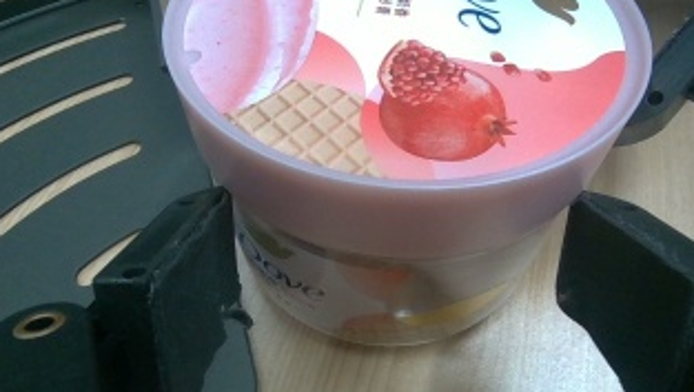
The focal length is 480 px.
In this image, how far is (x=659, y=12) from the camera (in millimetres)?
210

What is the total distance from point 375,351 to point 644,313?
0.247ft

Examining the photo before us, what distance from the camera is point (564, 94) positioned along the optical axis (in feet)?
0.248

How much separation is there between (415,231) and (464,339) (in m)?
0.072

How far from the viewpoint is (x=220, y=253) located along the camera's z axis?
0.085 m

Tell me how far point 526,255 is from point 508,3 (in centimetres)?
4.8

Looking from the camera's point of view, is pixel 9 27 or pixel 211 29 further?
pixel 9 27

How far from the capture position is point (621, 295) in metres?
0.075

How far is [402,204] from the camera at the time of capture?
0.067m

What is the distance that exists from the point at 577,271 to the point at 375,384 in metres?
0.063

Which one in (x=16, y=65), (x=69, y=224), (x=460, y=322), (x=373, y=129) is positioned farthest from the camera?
(x=16, y=65)

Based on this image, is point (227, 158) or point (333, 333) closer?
point (227, 158)

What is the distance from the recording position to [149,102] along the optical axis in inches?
7.48

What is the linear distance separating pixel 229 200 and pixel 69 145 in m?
0.123

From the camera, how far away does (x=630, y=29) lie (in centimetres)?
8.3

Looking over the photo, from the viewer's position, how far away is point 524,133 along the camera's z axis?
0.235ft

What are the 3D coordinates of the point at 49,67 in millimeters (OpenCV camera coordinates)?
(-126, -54, 206)

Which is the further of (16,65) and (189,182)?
(16,65)

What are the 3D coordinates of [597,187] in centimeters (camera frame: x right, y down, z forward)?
(8.4, -0.3, 15.8)

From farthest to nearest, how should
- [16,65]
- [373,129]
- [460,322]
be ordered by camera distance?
1. [16,65]
2. [460,322]
3. [373,129]

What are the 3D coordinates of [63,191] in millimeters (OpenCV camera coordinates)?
(-98, -1, 168)

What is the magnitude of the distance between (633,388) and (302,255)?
0.188ft

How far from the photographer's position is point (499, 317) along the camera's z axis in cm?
13.5
